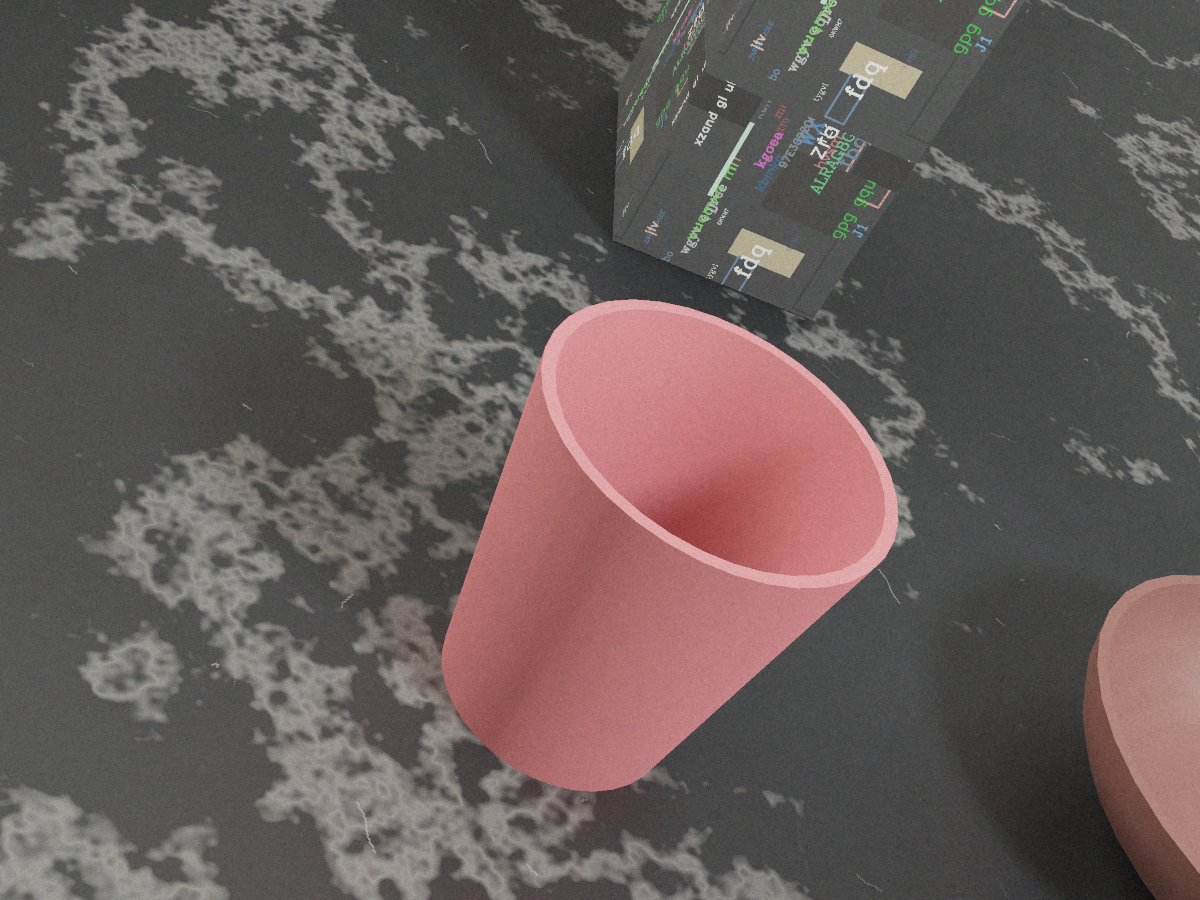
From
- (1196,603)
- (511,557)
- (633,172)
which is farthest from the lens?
(633,172)

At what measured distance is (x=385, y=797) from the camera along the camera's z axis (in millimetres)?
366

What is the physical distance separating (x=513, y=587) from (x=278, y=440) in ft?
0.303

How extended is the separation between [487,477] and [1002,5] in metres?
0.196

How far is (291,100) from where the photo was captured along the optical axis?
533mm

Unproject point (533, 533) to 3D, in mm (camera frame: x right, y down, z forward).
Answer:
(-13, 16, 351)

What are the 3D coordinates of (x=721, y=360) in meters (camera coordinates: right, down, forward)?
(0.026, -0.019, 0.392)

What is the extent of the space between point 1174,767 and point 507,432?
19.6 centimetres

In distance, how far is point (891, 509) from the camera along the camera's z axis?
36.7cm

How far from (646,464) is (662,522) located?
15mm

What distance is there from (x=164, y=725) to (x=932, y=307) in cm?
33.9

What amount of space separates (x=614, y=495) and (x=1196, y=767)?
231 mm

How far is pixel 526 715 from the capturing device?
374 millimetres

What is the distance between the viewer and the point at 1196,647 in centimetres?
49.6

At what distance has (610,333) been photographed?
14.91 inches

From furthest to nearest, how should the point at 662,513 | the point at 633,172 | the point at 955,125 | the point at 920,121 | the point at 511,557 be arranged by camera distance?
the point at 955,125 → the point at 633,172 → the point at 920,121 → the point at 662,513 → the point at 511,557

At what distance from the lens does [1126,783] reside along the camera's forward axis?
1.367 feet

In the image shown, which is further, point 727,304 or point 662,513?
point 727,304

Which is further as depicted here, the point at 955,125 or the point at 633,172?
the point at 955,125

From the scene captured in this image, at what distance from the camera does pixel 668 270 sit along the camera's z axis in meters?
0.556

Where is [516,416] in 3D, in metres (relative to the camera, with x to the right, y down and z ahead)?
(-0.022, -0.009, 0.472)

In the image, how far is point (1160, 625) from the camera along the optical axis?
48.7 cm

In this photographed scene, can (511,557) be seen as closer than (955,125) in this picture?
Yes
